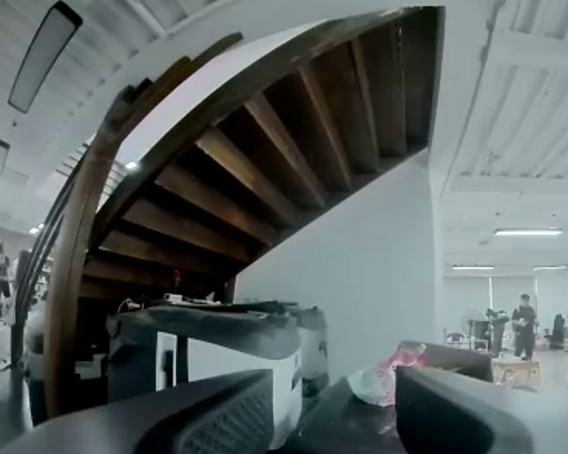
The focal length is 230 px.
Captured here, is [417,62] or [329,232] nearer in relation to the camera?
[417,62]

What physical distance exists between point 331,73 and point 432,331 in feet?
6.26

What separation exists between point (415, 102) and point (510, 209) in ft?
8.04

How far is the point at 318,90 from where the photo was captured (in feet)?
3.96

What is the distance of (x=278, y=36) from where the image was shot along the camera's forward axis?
1.06m

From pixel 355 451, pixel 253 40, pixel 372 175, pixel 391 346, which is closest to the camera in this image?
pixel 355 451

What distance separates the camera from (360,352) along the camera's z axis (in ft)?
5.36

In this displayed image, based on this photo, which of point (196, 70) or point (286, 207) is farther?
point (286, 207)

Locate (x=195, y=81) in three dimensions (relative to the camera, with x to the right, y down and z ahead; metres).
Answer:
(-0.519, -0.806, 1.218)

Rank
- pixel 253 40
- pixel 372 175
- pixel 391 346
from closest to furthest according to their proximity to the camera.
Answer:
pixel 253 40
pixel 391 346
pixel 372 175

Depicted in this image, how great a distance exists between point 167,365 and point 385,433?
653 mm

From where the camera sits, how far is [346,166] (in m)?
1.78

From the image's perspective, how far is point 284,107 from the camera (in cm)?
124.9

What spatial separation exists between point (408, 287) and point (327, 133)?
4.279 feet

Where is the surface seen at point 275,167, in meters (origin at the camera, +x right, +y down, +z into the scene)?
(-0.060, -0.387, 1.533)

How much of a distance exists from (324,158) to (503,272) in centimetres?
465.3

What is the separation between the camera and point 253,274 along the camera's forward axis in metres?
2.24

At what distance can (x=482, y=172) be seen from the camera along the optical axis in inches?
80.13

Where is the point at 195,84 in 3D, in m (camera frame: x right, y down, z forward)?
(-0.512, -0.780, 1.209)

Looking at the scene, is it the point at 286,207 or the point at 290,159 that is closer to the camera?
the point at 290,159

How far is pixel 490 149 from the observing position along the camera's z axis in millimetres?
1689

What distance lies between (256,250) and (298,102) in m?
1.38

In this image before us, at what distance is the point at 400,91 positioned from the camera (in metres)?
1.29
